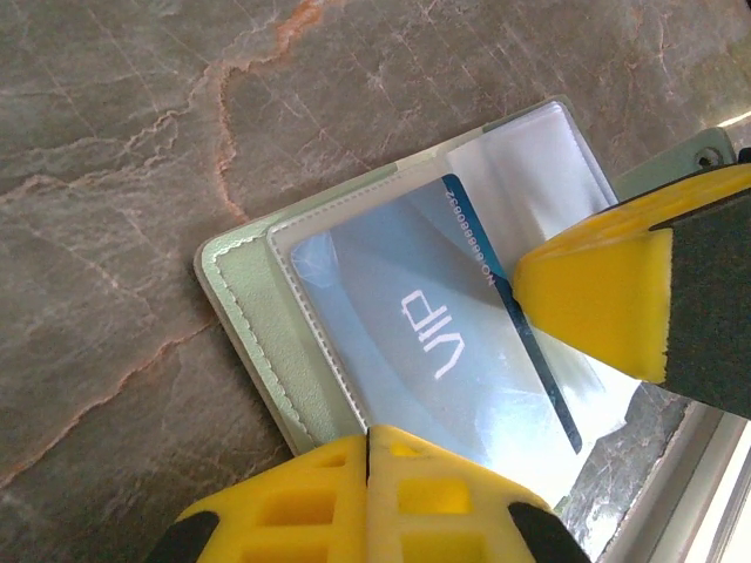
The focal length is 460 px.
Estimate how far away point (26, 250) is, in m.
0.077
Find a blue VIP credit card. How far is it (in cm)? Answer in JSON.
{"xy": [428, 333], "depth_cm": 11.0}
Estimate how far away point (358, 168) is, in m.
0.120
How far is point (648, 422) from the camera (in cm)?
16.9
